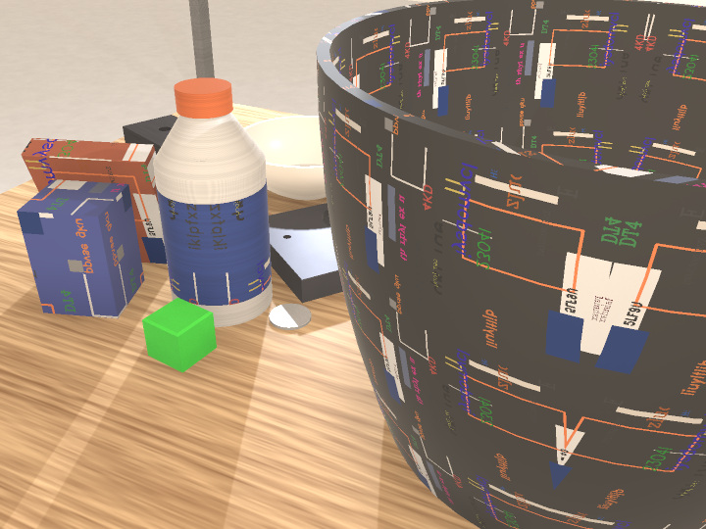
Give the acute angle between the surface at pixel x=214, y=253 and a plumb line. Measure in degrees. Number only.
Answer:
0
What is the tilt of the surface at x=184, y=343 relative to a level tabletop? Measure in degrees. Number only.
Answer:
90
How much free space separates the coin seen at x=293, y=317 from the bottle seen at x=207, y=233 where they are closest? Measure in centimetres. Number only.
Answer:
0.5
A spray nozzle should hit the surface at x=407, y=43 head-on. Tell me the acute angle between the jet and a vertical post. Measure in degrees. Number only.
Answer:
89
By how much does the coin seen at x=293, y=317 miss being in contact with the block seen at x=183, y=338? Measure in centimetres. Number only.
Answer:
3.8
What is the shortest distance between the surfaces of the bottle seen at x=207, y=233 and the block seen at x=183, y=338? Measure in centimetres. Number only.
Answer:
1.0
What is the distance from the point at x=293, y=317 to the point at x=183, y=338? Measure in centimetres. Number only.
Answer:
7.5
